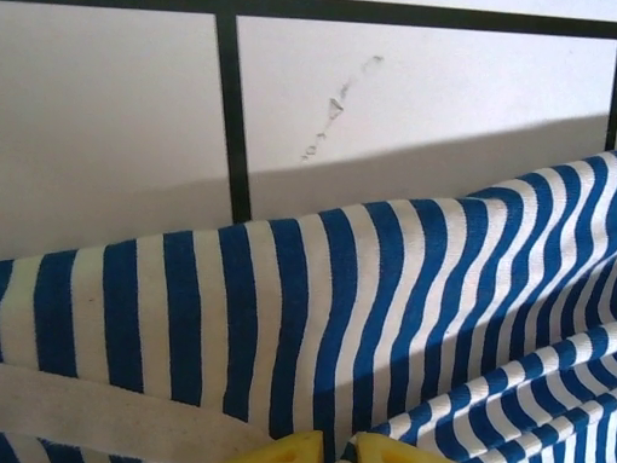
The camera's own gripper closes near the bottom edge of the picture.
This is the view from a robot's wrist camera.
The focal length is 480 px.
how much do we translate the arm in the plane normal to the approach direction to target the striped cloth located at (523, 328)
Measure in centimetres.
4.6 centimetres to the right; 1.0 centimetres up.
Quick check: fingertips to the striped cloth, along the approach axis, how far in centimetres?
Approx. 3.2 centimetres.
